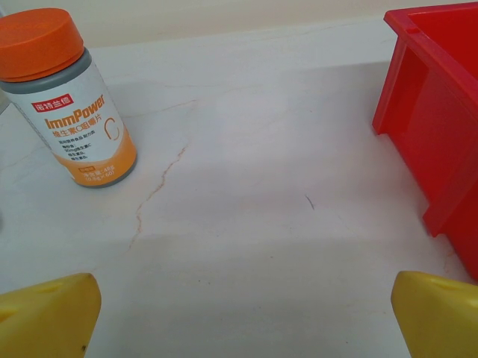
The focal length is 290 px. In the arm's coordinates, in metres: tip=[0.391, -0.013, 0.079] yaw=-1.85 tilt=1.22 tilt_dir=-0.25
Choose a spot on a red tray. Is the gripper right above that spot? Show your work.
Red tray: pixel (427, 110)
Where the gripper would land: (254, 345)
Error right in the image ≈ 0.107 m
Error up in the image ≈ 0.108 m
Image right, in the arm's axes = (cos(yaw), sin(yaw)) = (cos(-1.85), sin(-1.85)) = (-0.276, -0.961)
Image up, in the arm's axes = (-sin(yaw), cos(yaw)) = (0.961, -0.276)
Move = error right × image right + error up × image up = 0.107 × (-0.276, -0.961) + 0.108 × (0.961, -0.276) = (0.074, -0.133) m
New position = tip + move = (0.391, -0.013) + (0.074, -0.133) = (0.465, -0.146) m
Length of the move = √(0.074² + (-0.133)²) = 0.152 m
Lined up (within 0.02 m)? 0.152 ≥ 0.02, so no
